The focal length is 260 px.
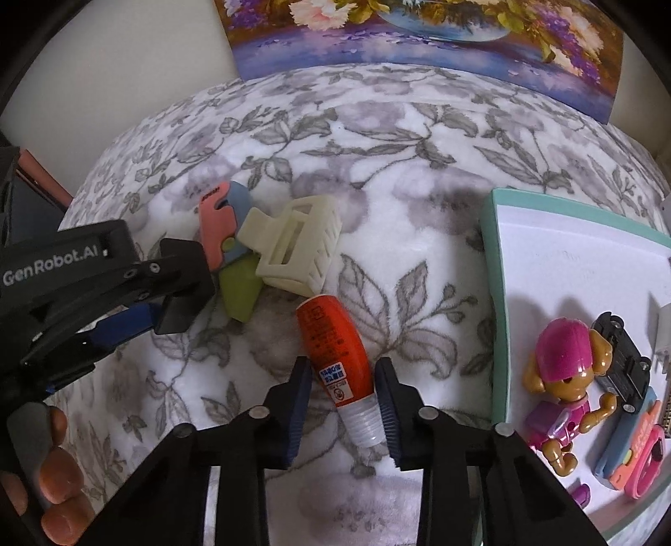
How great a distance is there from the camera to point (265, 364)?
13.7cm

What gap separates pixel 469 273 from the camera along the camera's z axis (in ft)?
0.438

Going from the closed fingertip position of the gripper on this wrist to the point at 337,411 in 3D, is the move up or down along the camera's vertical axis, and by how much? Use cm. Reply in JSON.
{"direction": "down", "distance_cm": 2.2}

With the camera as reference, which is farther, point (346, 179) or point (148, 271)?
point (346, 179)

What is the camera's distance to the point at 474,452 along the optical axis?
61 mm

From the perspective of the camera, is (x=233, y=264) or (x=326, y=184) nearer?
(x=233, y=264)

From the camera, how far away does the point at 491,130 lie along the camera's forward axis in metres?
0.166

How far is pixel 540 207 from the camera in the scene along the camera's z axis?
0.116 m

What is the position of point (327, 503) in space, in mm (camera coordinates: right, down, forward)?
(-7, 111, 106)

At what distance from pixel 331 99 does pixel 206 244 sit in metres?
0.197

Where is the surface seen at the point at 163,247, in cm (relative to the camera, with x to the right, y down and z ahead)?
(-10.1, -2.8, 12.2)

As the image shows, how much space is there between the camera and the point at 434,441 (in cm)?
6.3

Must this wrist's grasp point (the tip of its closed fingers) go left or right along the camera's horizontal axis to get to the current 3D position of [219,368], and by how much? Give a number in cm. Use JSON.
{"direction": "left", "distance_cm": 7.4}

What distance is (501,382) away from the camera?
9.5 cm

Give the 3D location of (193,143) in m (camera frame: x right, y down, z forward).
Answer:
(-0.179, -0.186, 0.238)

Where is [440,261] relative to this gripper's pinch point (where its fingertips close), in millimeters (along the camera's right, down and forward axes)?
(57, -57, 10)

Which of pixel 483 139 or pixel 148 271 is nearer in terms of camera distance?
pixel 148 271

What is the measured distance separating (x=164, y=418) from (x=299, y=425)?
12.6cm

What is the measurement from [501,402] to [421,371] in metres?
0.044

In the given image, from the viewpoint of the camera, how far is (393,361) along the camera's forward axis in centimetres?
12.6

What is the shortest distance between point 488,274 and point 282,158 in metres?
0.175

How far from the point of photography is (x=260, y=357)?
0.455 ft

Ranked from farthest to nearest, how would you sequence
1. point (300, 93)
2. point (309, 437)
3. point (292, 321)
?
point (300, 93), point (292, 321), point (309, 437)

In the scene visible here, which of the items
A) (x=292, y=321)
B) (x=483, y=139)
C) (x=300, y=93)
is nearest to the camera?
(x=292, y=321)

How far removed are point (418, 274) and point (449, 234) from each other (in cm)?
3.4

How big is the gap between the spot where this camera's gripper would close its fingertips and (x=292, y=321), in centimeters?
3.8

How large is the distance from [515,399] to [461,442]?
2.80 inches
